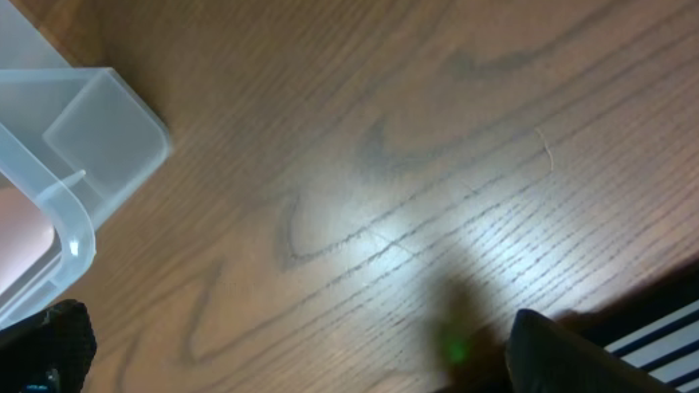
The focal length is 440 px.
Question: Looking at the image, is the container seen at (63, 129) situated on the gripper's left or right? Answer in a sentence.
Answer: The container seen at (63, 129) lies to the gripper's left.

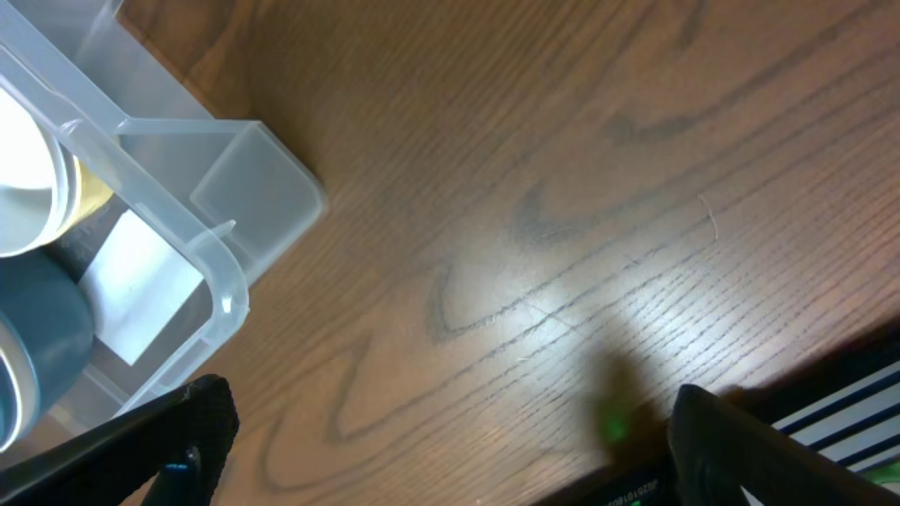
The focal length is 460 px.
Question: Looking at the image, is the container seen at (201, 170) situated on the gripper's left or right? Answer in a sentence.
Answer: The container seen at (201, 170) lies to the gripper's left.

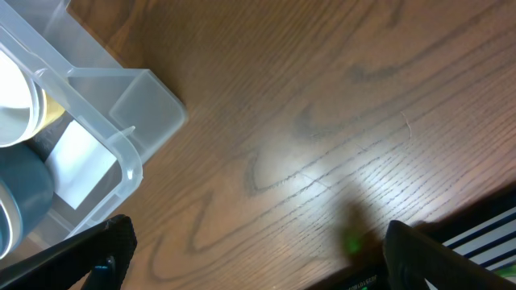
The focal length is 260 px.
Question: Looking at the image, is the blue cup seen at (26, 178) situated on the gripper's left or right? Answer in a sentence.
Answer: The blue cup seen at (26, 178) lies to the gripper's left.

